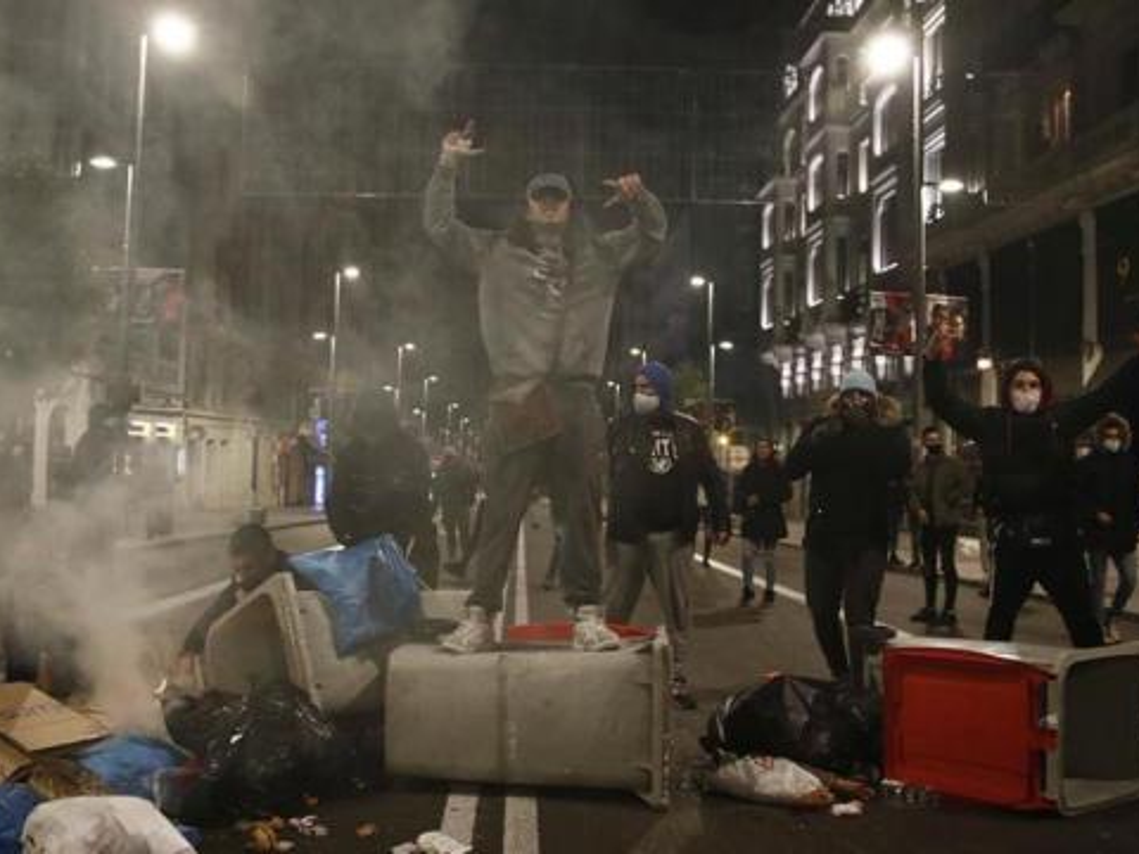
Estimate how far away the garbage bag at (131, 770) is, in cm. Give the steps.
Edges: (81, 751), (178, 767)
Real size ≈ 33.7 cm
Size in pixels = √((178 − 81)² + (767 − 751)²) = 98 px
Focal length ≈ 1170 px
Depth = focal length × real size / size in pixels = 1170 × 33.7 / 98 = 402.3 cm
